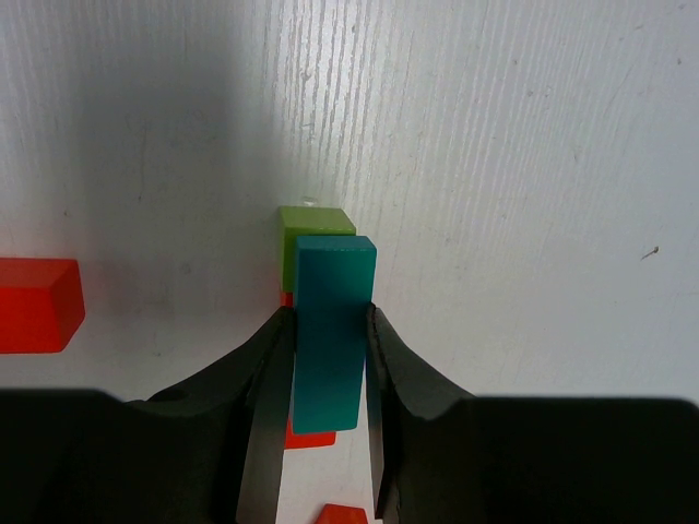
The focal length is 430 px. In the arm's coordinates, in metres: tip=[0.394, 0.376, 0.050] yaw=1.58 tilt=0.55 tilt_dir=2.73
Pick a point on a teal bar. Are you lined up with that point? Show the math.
Teal bar: at (330, 328)
Going straight down, the gripper lands at: (331, 316)
Offset right in the picture ≈ -0.001 m
Offset up in the picture ≈ -0.002 m
Picture right, in the arm's axes = (cos(yaw), sin(yaw)) = (cos(1.58), sin(1.58)) = (-0.009, 1.000)
Picture up, in the arm's axes = (-sin(yaw), cos(yaw)) = (-1.000, -0.009)
Move = offset right * picture right + offset up * picture up = -0.001 * (-0.009, 1.000) + (-0.002) * (-1.000, -0.009) = (0.002, -0.001) m
Target = tip + move = (0.394, 0.376) + (0.002, -0.001) = (0.396, 0.375) m
Distance to move = sqrt(0.002^2 + (-0.001)^2) = 0.002 m
Lined up (within 0.02 m)? 0.002 < 0.02, so yes
